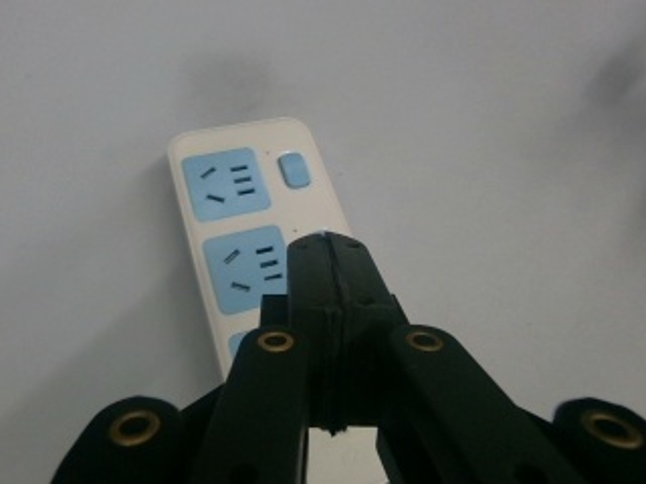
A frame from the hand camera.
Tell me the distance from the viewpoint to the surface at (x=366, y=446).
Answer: about 0.166 metres
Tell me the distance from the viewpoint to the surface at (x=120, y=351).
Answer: about 0.184 metres
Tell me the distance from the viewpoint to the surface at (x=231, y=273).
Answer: about 0.180 metres
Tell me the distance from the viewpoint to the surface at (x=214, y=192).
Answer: about 0.194 metres
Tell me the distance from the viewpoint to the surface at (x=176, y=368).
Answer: about 0.187 metres
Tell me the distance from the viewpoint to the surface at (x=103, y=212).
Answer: about 0.207 metres
